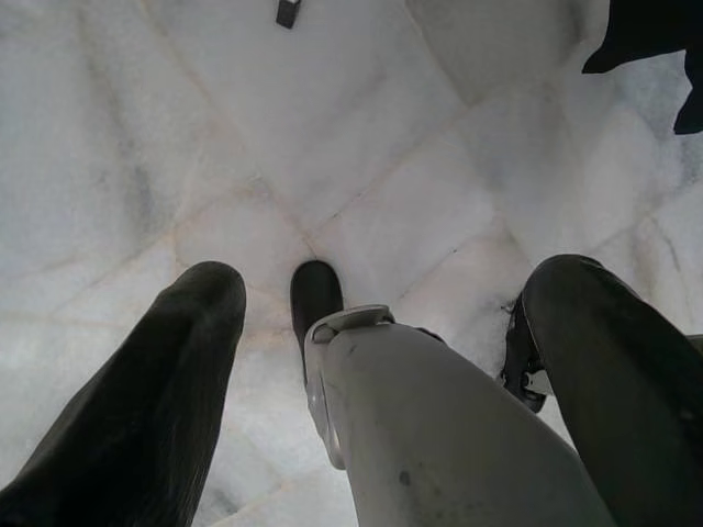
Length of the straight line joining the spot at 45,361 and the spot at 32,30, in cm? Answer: Approximately 41.5 cm.
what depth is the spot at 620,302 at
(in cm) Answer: Approximately 7.7 cm.
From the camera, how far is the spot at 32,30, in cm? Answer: Approximately 53.5 cm.
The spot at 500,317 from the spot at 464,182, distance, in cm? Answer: Approximately 20.2 cm.
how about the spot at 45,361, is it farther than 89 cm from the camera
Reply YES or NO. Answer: NO.
